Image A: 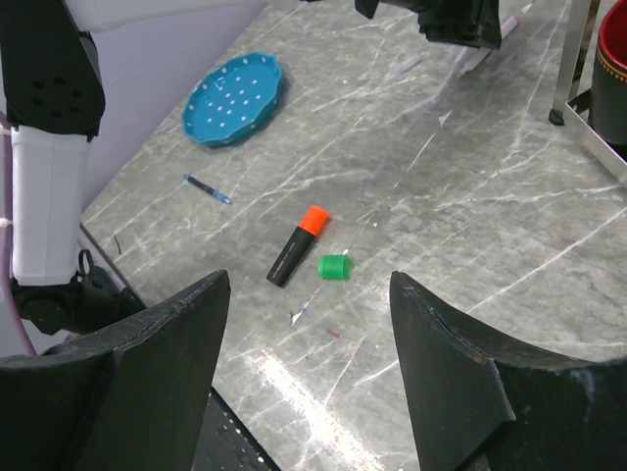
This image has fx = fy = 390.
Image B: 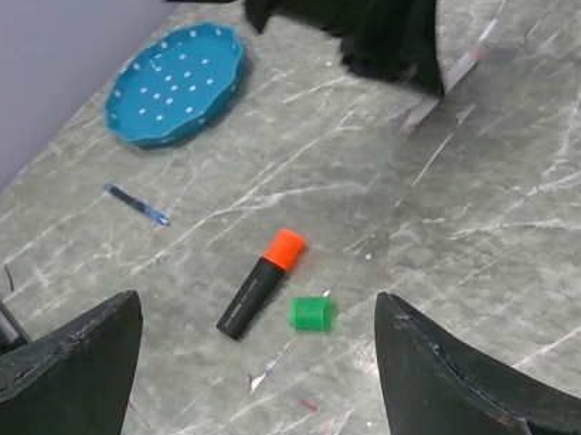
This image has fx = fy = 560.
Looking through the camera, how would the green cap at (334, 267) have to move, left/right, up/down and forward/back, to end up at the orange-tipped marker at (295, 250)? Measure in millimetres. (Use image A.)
Left by 45 mm, up by 17 mm and forward by 32 mm.
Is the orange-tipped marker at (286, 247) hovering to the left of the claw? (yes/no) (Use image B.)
No.
